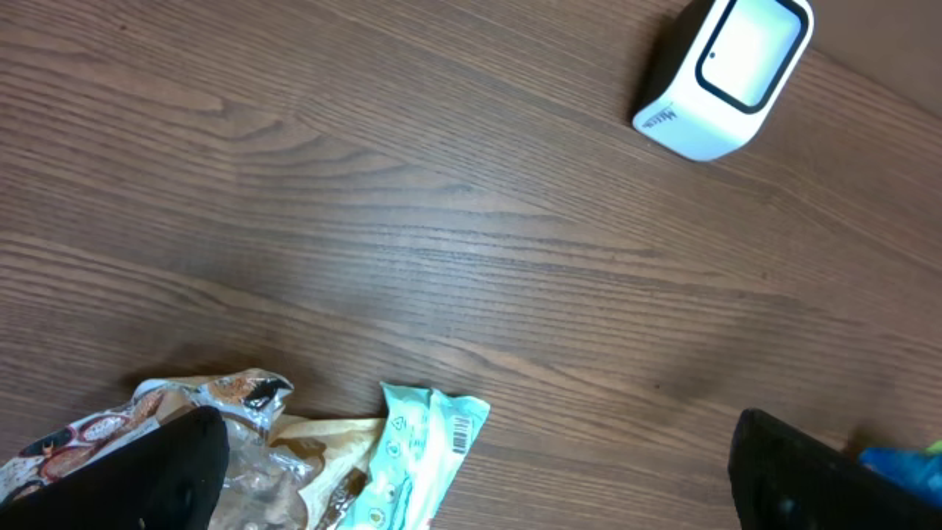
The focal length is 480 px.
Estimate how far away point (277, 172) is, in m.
0.338
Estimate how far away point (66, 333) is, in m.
0.300
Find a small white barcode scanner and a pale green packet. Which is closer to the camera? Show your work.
Small white barcode scanner: pixel (733, 43), depth ≈ 36.4 cm
Pale green packet: pixel (436, 421), depth ≈ 32.1 cm
Compare the depths: 32.1 < 36.4
Answer: pale green packet
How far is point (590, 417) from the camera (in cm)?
40.8
